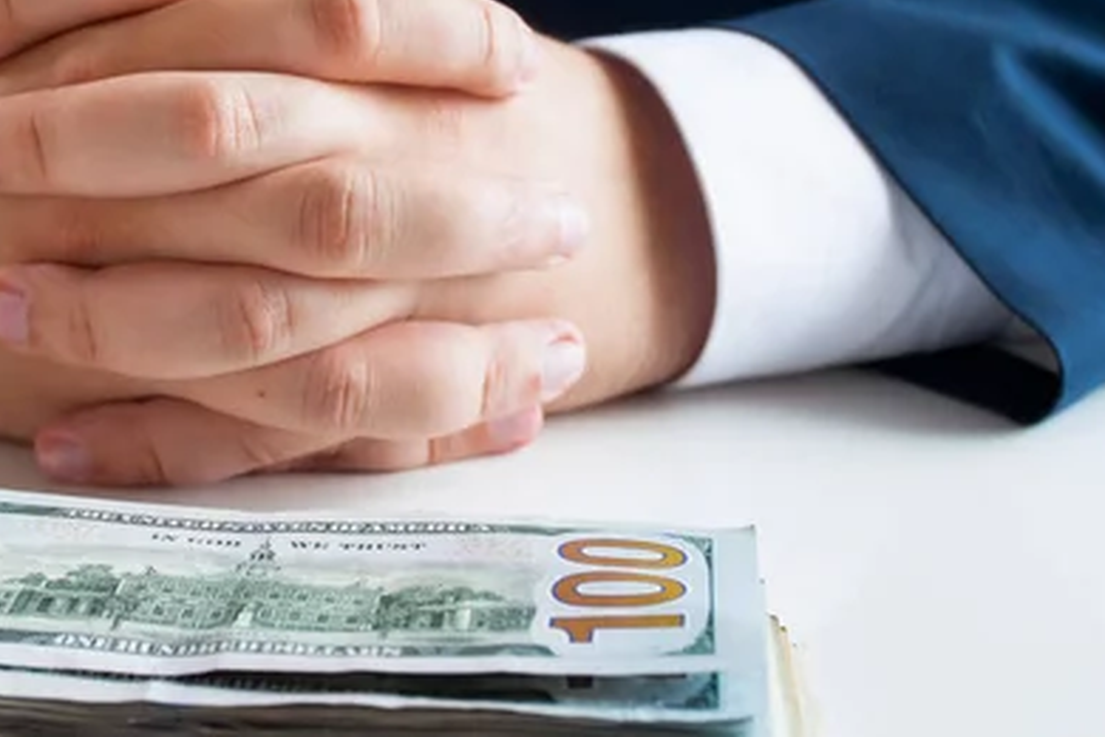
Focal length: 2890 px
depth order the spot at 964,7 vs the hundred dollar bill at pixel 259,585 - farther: the spot at 964,7
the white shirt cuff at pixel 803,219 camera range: 55.3 centimetres
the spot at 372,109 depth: 51.5 centimetres
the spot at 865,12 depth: 58.2 centimetres
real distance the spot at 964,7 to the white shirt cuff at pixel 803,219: 6.4 centimetres
